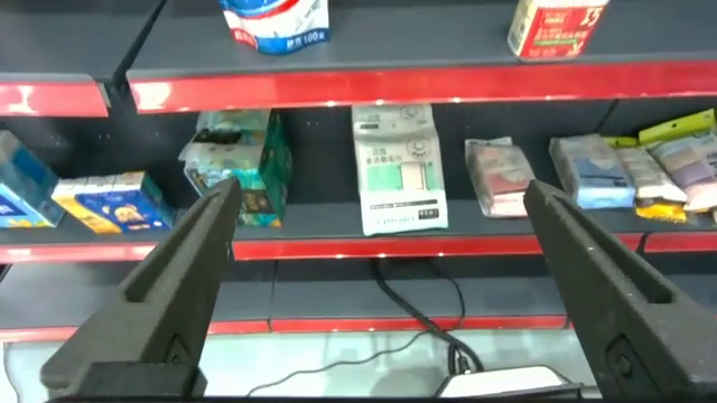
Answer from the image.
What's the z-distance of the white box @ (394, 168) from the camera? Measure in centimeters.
roughly 73.3 cm
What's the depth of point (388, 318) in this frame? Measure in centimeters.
roughly 101.9 cm
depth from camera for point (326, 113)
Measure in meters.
roughly 0.833 m
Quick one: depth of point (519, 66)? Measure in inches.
roughly 16.7 in
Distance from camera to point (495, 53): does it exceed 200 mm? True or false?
true
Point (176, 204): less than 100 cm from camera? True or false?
true
